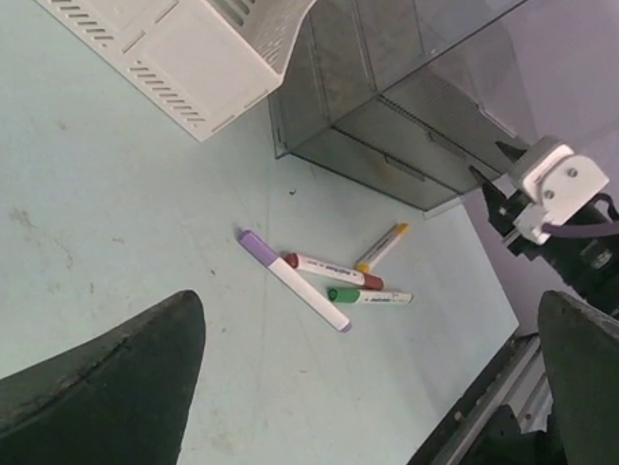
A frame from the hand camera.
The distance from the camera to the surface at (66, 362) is 4.1 in.
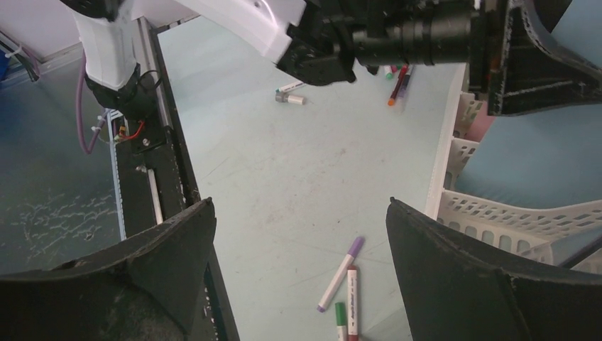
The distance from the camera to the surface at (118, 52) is 17.3 in.
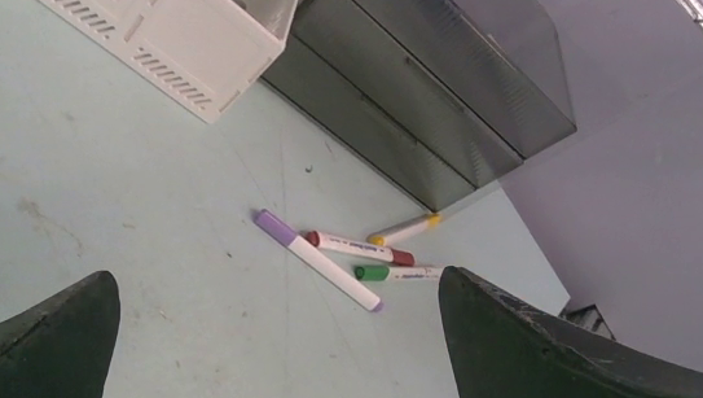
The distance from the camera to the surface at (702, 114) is 26.9 in.
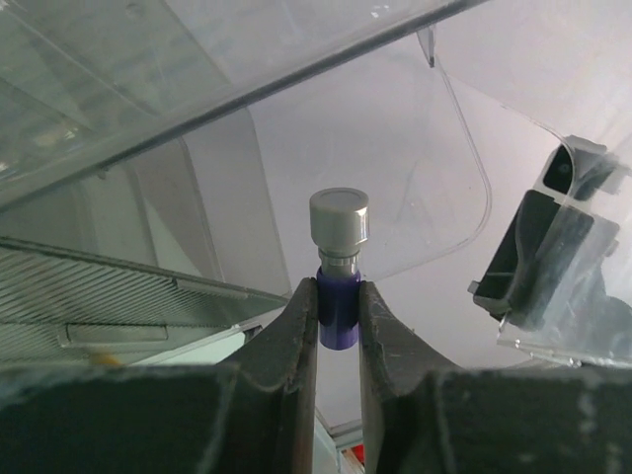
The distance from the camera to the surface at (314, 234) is 4.9 in.
